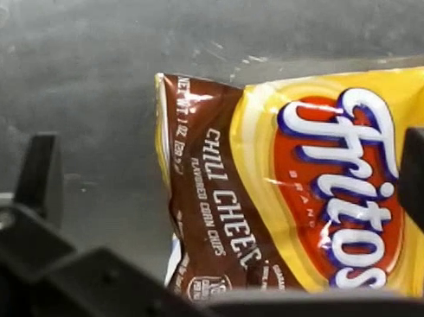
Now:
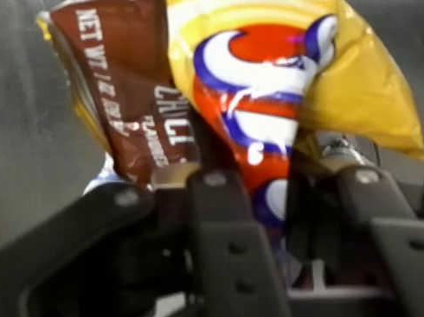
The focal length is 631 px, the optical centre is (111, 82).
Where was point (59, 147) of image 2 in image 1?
hidden
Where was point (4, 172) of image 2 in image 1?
out of view
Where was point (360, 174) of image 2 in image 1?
on the gripper
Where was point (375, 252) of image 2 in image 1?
on the gripper
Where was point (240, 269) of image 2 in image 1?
on the gripper
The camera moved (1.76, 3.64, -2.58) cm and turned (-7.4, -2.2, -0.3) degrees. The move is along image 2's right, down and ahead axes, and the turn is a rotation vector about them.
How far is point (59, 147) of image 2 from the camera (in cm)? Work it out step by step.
Match in image 1: hidden, so can't triangulate
Estimated depth ~ 38.0 cm
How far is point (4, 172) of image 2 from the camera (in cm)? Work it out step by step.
Match in image 1: out of view, so can't triangulate
Estimated depth ~ 38.7 cm
